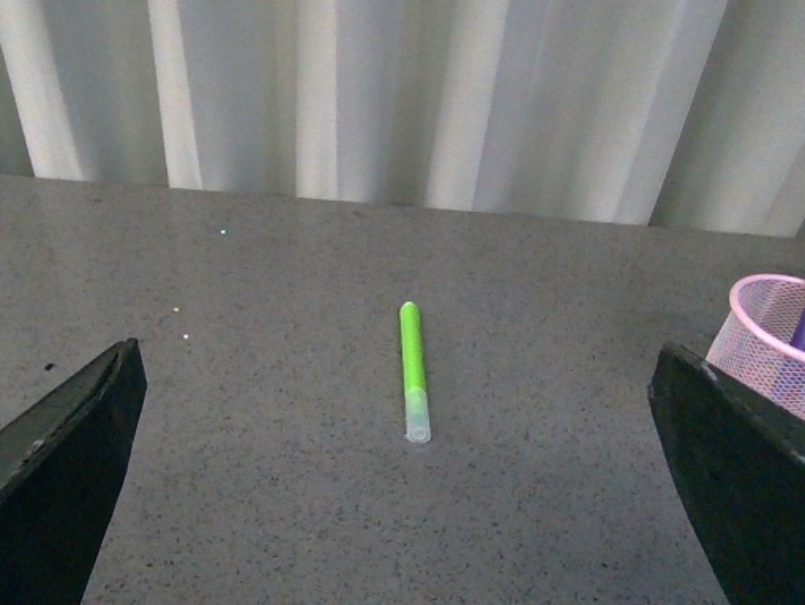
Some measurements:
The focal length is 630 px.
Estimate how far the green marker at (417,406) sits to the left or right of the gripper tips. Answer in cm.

Right: 4.8 centimetres

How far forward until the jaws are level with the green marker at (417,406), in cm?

23.6 centimetres

